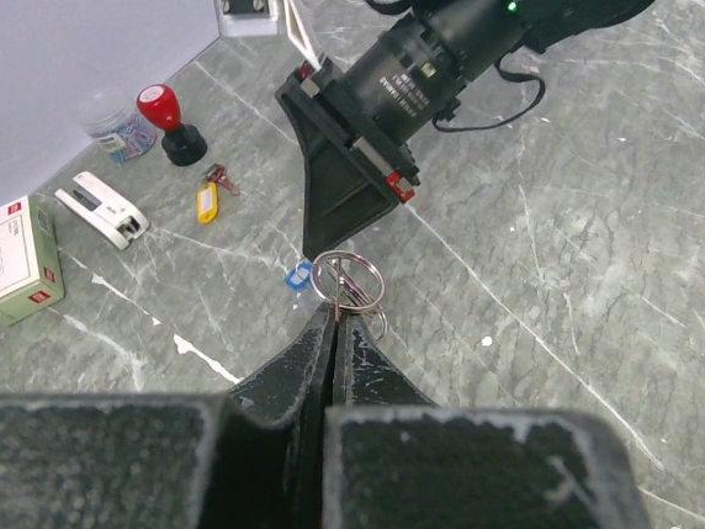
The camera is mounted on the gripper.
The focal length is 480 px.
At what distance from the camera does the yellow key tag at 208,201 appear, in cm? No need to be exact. 45 centimeters
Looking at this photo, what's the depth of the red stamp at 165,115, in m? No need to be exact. 0.45 meters
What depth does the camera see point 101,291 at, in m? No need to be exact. 0.42 meters
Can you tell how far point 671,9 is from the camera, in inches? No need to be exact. 19 inches
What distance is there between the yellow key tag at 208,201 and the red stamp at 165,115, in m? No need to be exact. 0.09 meters
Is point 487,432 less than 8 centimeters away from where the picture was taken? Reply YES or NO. YES
